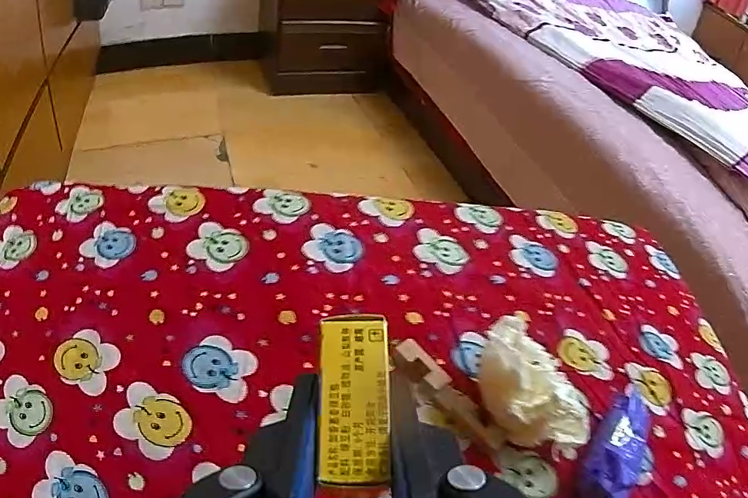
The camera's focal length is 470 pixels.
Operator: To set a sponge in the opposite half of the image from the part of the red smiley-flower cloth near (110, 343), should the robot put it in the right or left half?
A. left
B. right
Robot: B.
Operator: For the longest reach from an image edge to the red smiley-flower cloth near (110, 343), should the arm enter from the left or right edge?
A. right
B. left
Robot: A.
